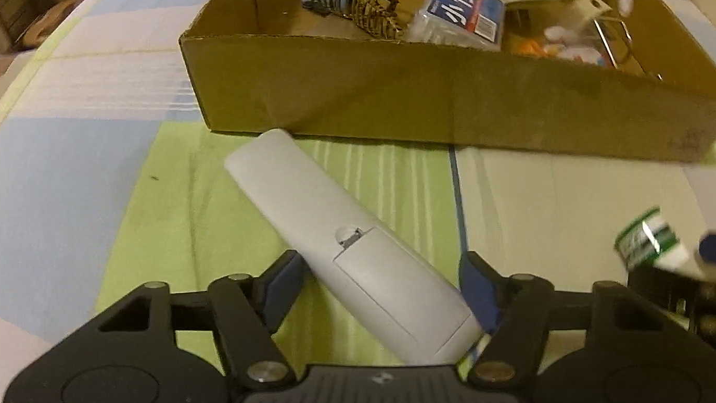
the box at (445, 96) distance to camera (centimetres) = 18.4
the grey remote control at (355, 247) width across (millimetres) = 38
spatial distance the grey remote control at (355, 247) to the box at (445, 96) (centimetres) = 8.3
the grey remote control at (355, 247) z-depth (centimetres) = 16.2
